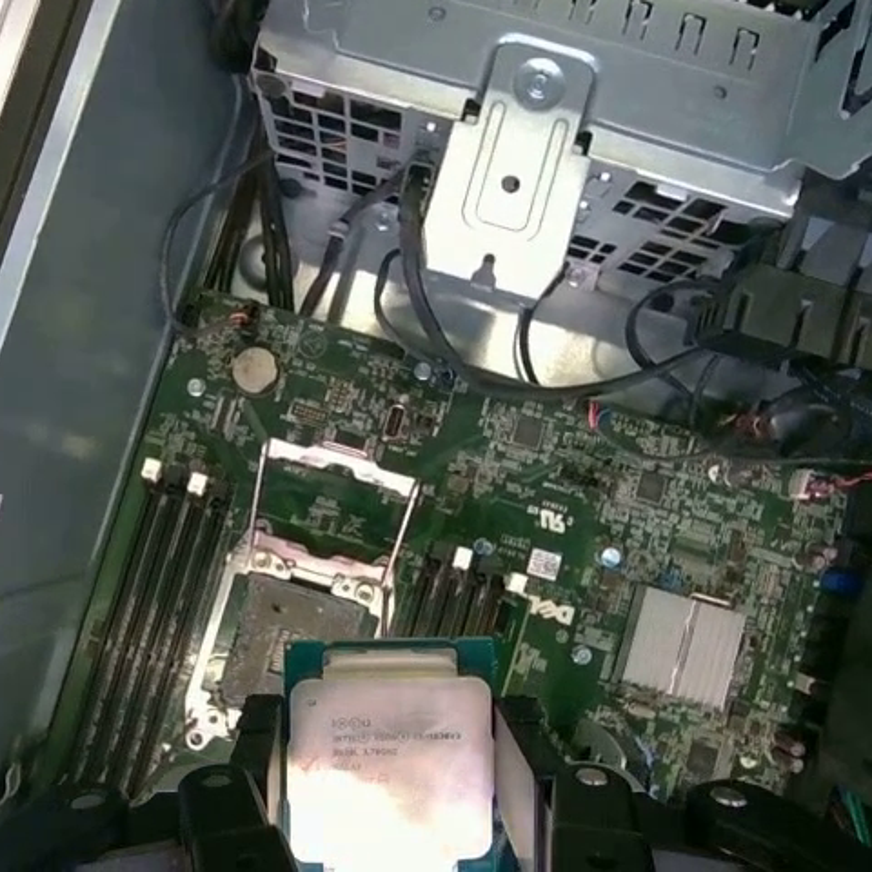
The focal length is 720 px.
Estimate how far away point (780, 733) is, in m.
0.304
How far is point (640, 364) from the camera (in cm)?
30.6
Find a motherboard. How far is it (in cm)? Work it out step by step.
Position in the image: (326, 491)
Endpoints: (113, 527), (784, 725)
Apparent size = sqrt((784 - 113)^2 + (725 - 527)^2) = 700 px
Real size: about 30.2 cm
Depth = focal length * real size / apparent size = 720 * 30.2 / 700 = 31.1 cm
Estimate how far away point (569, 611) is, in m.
0.310
